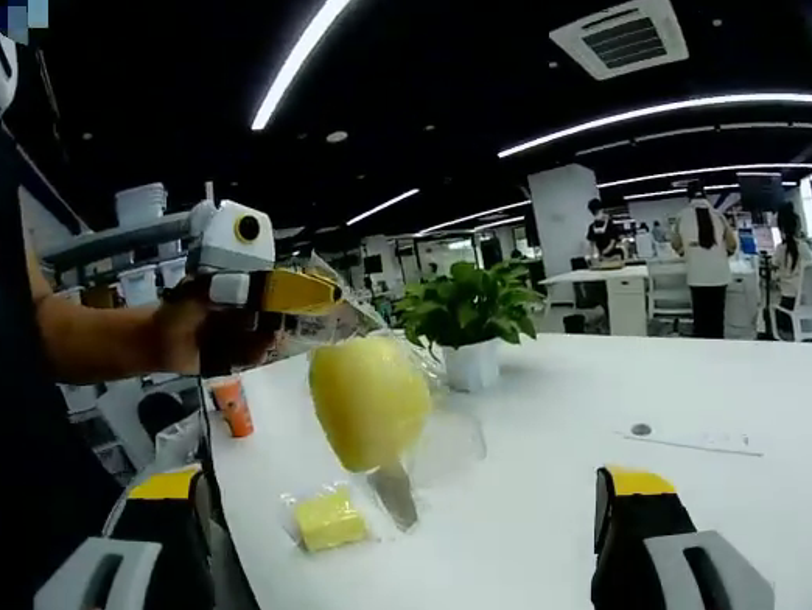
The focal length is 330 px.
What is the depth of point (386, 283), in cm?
555.1
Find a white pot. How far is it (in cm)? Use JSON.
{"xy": [470, 366], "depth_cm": 78.6}
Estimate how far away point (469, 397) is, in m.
0.780
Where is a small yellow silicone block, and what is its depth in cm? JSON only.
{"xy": [329, 522], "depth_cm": 36.3}
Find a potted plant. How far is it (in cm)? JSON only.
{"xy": [470, 308], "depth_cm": 72.7}
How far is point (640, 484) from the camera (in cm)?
7.5
